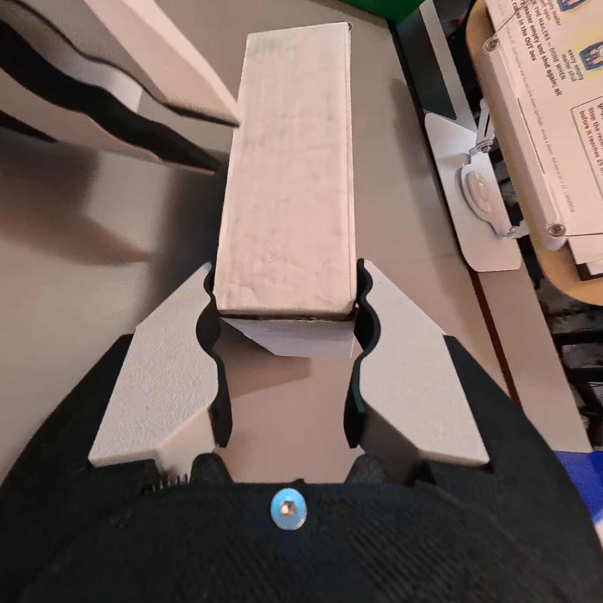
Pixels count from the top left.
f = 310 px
Tell me if the long white mailer box @ [290, 168] is nearer to the camera than 10 cm. (Y/N)

N

Tell me if the grey table @ [15, 281] is nearer to the camera than 7 cm. (Y/N)

N

Tell me if the printed sheet @ [561, 99] is nearer to the camera than 20 cm. (Y/N)

N

Tell me if the point at [517, 427] is nearer to the camera than 10 cm. (Y/N)

Y

Tell me if the point at [322, 313] is nearer to the camera than 7.3 cm. (Y/N)

N

